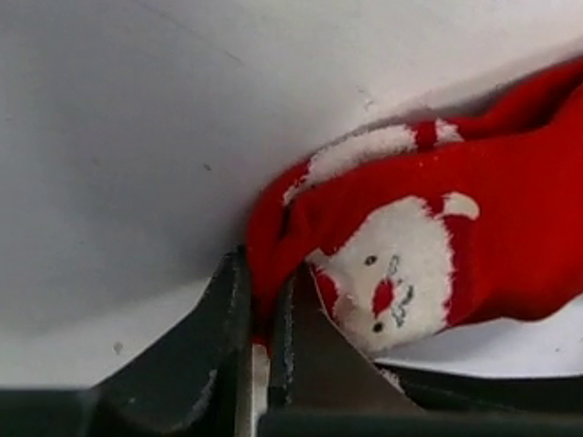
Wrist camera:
Compute the depth of point <130, 246> in camera coordinates. (in cm) Roughly is fine.
14 cm

Is point <7, 71> nearer the camera than point <308, 157>, or is it the reverse?
point <7, 71>

Who's closer to the camera, point <397, 325> or point <121, 231>?
point <121, 231>

So how far is point <397, 325> from point <7, 71>, in cm? Roughly is fine.
11 cm

